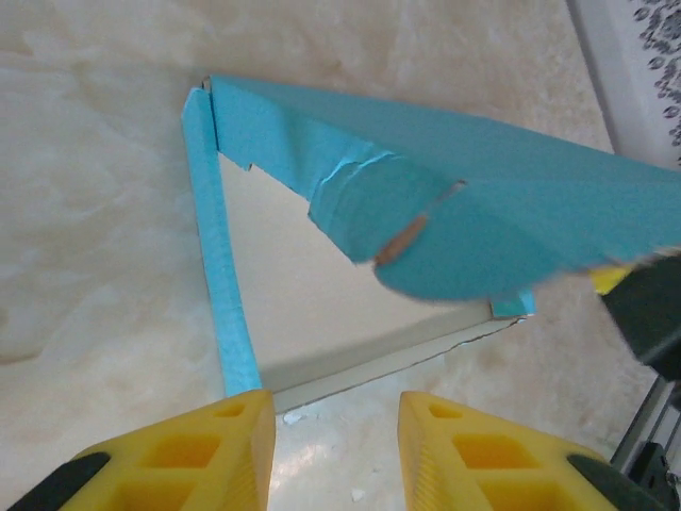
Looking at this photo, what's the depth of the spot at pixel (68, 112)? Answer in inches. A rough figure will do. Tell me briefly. 6 in from the camera.
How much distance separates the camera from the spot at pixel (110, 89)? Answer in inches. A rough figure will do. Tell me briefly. 7 in from the camera.
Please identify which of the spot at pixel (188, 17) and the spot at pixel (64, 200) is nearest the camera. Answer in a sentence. The nearer one is the spot at pixel (64, 200).
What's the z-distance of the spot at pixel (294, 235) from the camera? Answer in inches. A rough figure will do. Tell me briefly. Around 8 in.
